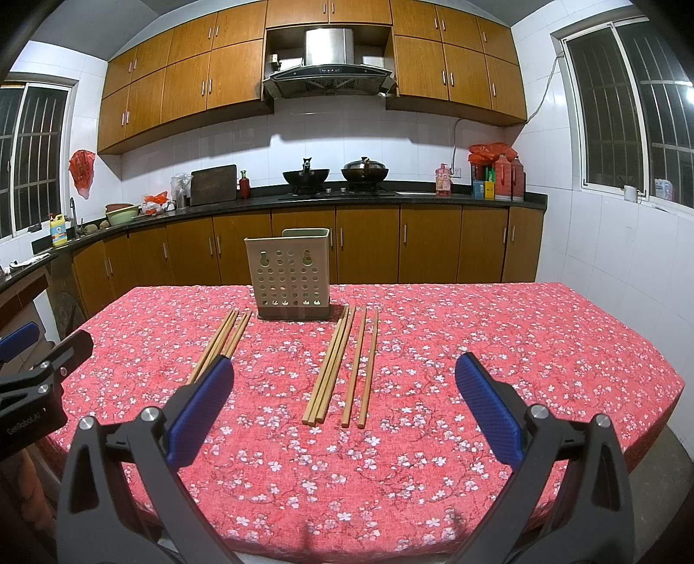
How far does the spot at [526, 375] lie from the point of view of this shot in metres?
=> 0.3 metres.
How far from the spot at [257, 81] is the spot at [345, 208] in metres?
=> 1.1 metres.
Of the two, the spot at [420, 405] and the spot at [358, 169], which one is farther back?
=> The spot at [358, 169].
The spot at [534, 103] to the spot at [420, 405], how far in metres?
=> 2.3 metres.
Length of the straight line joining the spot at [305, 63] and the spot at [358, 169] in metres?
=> 0.9 metres.
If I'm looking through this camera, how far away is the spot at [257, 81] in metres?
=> 1.3 metres.
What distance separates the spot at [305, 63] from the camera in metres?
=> 1.4 metres.
